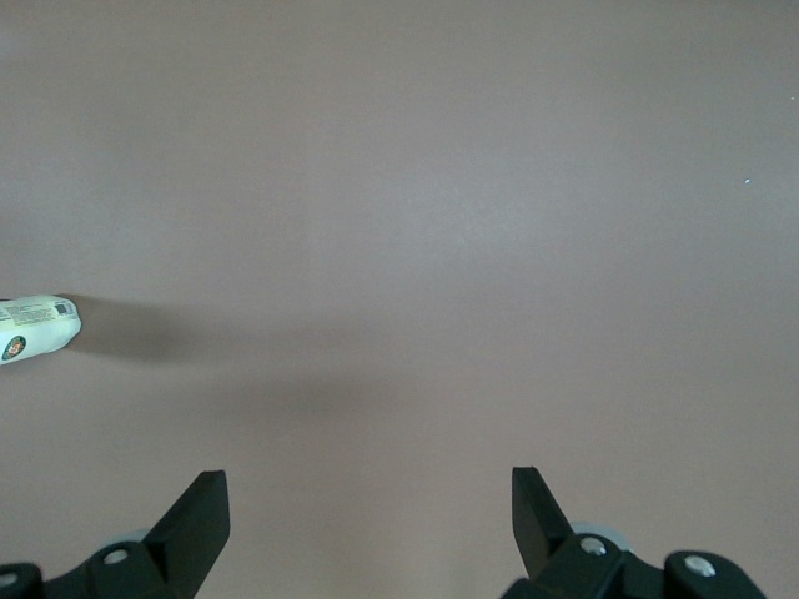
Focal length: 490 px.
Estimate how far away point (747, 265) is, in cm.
64.1
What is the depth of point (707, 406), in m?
0.660
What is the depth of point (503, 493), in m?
0.665
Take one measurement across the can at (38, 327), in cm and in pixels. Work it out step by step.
Physical span ≈ 7.1 cm
Edges: (34, 295), (42, 353)
Span in pixels = √((42 - 34)² + (353 - 295)²) = 59 px
